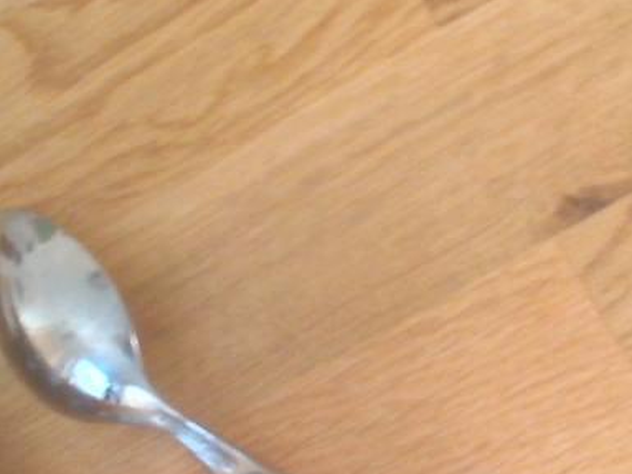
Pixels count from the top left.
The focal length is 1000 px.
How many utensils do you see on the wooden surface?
I see one utensil on the wooden surface.

If you measured straight from point <81, 136> to the spoon at <167, 413> with a ruler, what would you get (inches)? Leave out the unit.
2.4

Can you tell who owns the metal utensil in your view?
No, I can't tell who owns it from this photo.

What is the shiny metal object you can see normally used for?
It is a spoon, normally used for eating, stirring or scooping food.

